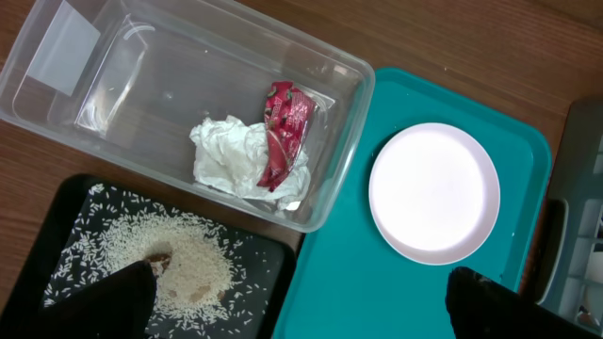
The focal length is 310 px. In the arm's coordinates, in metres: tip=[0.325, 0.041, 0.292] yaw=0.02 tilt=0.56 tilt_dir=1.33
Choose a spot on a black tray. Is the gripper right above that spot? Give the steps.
Black tray: pixel (72, 201)
Spot straight below the gripper: (266, 220)
Offset right in the image ~ -0.223 m
Offset up in the image ~ 0.016 m
Image right, in the arm's axes = (cos(yaw), sin(yaw)) = (cos(0.02), sin(0.02)) = (1.000, 0.020)
Image up, in the arm's axes = (-sin(yaw), cos(yaw)) = (-0.020, 1.000)
Move = offset right * image right + offset up * image up = -0.223 * (1.000, 0.020) + 0.016 * (-0.020, 1.000) = (-0.223, 0.012) m
Target = tip + move = (0.325, 0.041) + (-0.223, 0.012) = (0.102, 0.053) m
Distance to move = sqrt((-0.223)**2 + 0.012**2) = 0.223 m
Lined up (within 0.02 m)? 0.223 >= 0.02, so no
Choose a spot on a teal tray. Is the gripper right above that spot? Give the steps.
Teal tray: pixel (365, 295)
Spot straight below the gripper: (266, 220)
Offset right in the image ~ 0.132 m
Offset up in the image ~ -0.103 m
Image right, in the arm's axes = (cos(yaw), sin(yaw)) = (cos(0.02), sin(0.02)) = (1.000, 0.020)
Image up, in the arm's axes = (-sin(yaw), cos(yaw)) = (-0.020, 1.000)
Move = offset right * image right + offset up * image up = 0.132 * (1.000, 0.020) + (-0.103) * (-0.020, 1.000) = (0.134, -0.100) m
Target = tip + move = (0.325, 0.041) + (0.134, -0.100) = (0.459, -0.059) m
Distance to move = sqrt(0.134**2 + (-0.100)**2) = 0.167 m
Lined up (within 0.02 m)? 0.167 >= 0.02, so no
